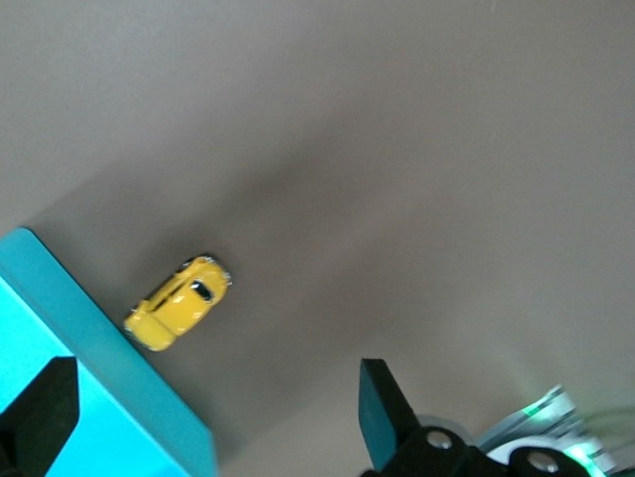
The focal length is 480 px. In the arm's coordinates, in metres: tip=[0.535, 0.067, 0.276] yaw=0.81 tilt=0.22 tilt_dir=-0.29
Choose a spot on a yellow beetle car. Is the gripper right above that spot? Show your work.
Yellow beetle car: pixel (182, 301)
Where the gripper would land: (208, 170)
Offset right in the image ~ -0.029 m
Offset up in the image ~ -0.113 m
Image right, in the arm's axes = (cos(yaw), sin(yaw)) = (cos(0.81), sin(0.81)) = (0.689, 0.724)
Image up, in the arm's axes = (-sin(yaw), cos(yaw)) = (-0.724, 0.689)
Move = offset right * image right + offset up * image up = -0.029 * (0.689, 0.724) + (-0.113) * (-0.724, 0.689) = (0.062, -0.099) m
Target = tip + move = (0.535, 0.067) + (0.062, -0.099) = (0.597, -0.032) m
Length of the move = sqrt(0.062**2 + (-0.099)**2) = 0.117 m
Lined up (within 0.02 m)? 0.117 >= 0.02, so no
